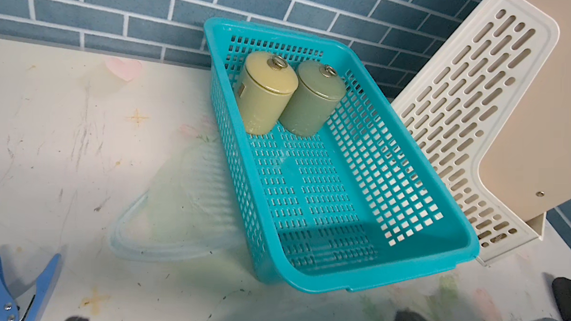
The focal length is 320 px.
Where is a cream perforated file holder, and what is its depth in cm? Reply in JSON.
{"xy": [454, 105], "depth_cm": 43.7}
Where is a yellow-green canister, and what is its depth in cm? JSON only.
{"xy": [319, 94], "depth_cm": 45.4}
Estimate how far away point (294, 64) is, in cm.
52.4
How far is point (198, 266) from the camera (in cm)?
33.5
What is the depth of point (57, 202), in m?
0.33
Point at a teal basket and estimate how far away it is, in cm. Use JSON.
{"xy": [353, 218], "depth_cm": 44.6}
